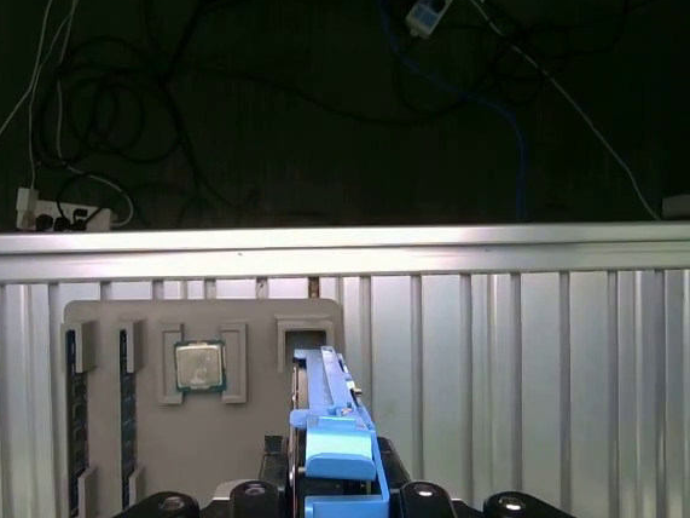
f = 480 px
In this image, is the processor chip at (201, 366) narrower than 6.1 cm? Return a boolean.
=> True
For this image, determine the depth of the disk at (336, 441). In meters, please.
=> About 0.129 m from the camera.
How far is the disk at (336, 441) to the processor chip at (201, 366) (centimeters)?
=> That's roughly 23.5 cm.
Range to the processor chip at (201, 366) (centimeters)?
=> Estimated at 34.8 cm.
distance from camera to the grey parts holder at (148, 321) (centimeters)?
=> Roughly 35.6 cm.
